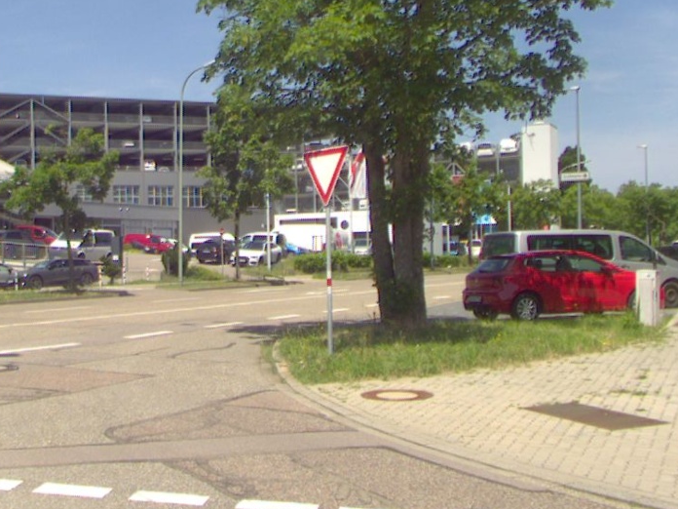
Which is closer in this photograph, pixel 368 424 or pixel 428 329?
pixel 368 424

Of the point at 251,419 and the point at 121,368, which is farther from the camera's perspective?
the point at 121,368

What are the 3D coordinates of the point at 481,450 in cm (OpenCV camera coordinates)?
(114, 157, 839)

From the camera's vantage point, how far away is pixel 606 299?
21.1m

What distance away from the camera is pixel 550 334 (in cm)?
1589

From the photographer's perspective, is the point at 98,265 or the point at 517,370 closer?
the point at 517,370

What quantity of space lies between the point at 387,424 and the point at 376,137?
268 inches

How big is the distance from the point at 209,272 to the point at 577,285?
1226 inches

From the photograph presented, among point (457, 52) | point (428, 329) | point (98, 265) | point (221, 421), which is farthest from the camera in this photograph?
point (98, 265)

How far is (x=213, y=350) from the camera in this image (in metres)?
16.0

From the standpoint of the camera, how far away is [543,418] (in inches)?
379

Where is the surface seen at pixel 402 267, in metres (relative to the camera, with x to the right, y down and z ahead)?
(0.96, 0.21, 15.99)

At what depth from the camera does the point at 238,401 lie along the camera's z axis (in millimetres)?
10700

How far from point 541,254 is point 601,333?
4488 mm

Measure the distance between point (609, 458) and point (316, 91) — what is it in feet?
31.9

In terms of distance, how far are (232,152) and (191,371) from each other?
102ft

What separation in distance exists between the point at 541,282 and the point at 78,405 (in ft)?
41.4

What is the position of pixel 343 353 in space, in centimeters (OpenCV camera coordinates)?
(2, 137, 1408)

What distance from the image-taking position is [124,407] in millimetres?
9940

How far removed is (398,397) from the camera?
1095 centimetres

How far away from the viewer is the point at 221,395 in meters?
11.1

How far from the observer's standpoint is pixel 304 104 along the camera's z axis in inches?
680

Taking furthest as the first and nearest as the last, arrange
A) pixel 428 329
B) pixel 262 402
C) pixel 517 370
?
pixel 428 329, pixel 517 370, pixel 262 402
